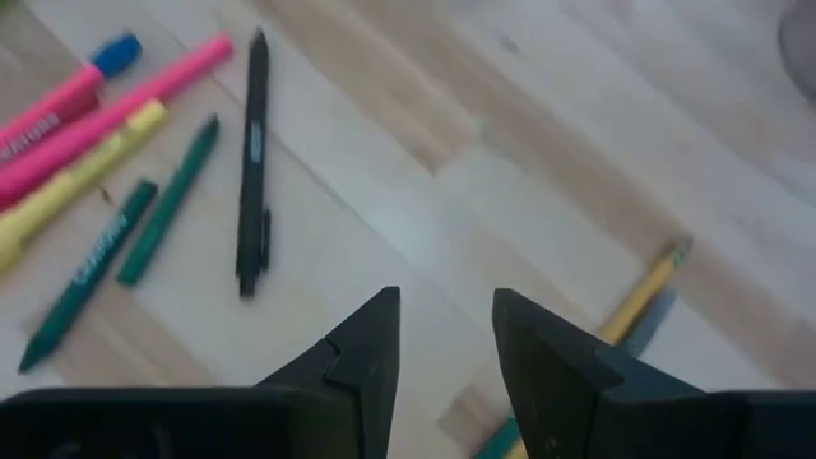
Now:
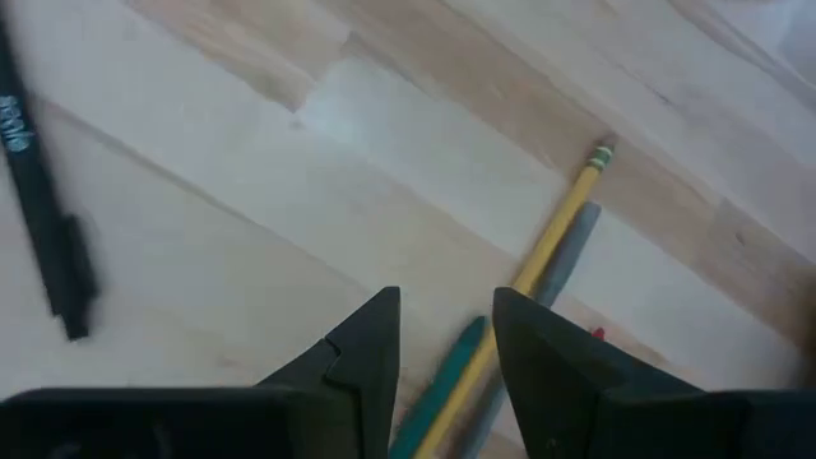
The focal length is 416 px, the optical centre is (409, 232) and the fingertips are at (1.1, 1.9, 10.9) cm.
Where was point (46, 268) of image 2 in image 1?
[243, 239]
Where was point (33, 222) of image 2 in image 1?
[245, 207]
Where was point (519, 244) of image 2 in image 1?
[601, 309]
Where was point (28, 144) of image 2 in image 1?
[260, 157]
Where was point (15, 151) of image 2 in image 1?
[251, 159]
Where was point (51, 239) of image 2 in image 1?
[252, 221]
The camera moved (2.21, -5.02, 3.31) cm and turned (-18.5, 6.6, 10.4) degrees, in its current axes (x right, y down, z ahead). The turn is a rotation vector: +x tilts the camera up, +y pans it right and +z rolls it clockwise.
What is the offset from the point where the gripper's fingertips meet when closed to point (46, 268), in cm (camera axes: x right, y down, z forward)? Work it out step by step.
In image 1: (243, 239)
Lens distortion: small
Corrected for the turn = (243, 239) rotated by (18.5, -6.6, -10.4) degrees = (168, 136)
Shift in y = 136 - 268 = -132 px
Pixels from centre = 136 - 232 = -96 px
Depth = (focal length · move down - pixels from centre · move ahead) / shift = (416 · (-5.02) - (-96) · 3.31) / (-132) = (-2088.32 - (-317.76)) / (-132) = -1770.56 / (-132) = 13.4 cm
Right of the camera ≈ -11.9 cm
Down from the camera ≈ 1.2 cm
From the fingertips = (right, down, depth) - fingertips = (-11.9, 1.2, 13.4) - (1.1, 1.9, 10.9) = (-13.0, -0.7, 2.5) cm
Would closing now pinch that exact spot? no
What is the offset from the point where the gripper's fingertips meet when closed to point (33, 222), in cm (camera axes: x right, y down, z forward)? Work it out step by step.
In image 1: (245, 207)
Lens distortion: small
Corrected for the turn = (245, 207) rotated by (18.5, -6.6, -10.4) degrees = (158, 99)
Shift in x = 158 - 33 = 125 px
Pixels from centre = 158 - 409 = -251 px
Depth = (focal length · move right - pixels from centre · move ahead) / shift = (416 · 2.21 - (-251) · 3.31) / 125 = (919.36 - (-830.81)) / 125 = 1750.17 / 125 = 14.0 cm
Right of the camera ≈ -12.8 cm
Down from the camera ≈ -0.3 cm
From the fingertips = (right, down, depth) - fingertips = (-12.8, -0.3, 14.0) - (1.1, 1.9, 10.9) = (-13.9, -2.2, 3.1) cm
Would closing now pinch that exact spot? no
